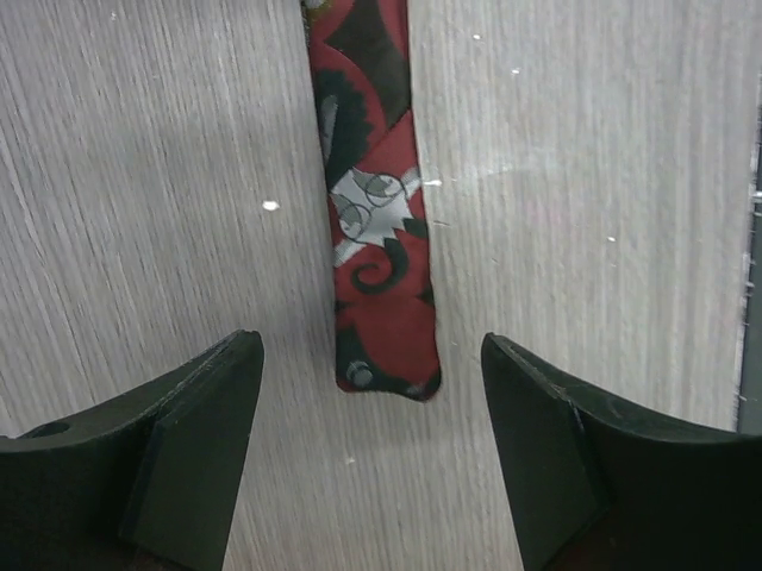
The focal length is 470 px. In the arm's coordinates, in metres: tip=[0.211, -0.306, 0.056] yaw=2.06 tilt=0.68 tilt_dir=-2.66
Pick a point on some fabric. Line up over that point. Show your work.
Fabric: pixel (358, 36)
Going straight down, the gripper lands at: (371, 343)
Error right in the image ≈ -0.004 m
Error up in the image ≈ 0.099 m
Image right, in the arm's axes = (cos(yaw), sin(yaw)) = (cos(2.06), sin(2.06)) = (-0.470, 0.883)
Image up, in the arm's axes = (-sin(yaw), cos(yaw)) = (-0.883, -0.470)
Move = error right * image right + error up * image up = -0.004 * (-0.470, 0.883) + 0.099 * (-0.883, -0.470) = (-0.086, -0.050) m
New position = tip + move = (0.211, -0.306) + (-0.086, -0.050) = (0.125, -0.356) m
Length of the move = sqrt((-0.086)^2 + (-0.050)^2) = 0.099 m
Lined up before moving (within 0.02 m)? 0.099 >= 0.02, so no
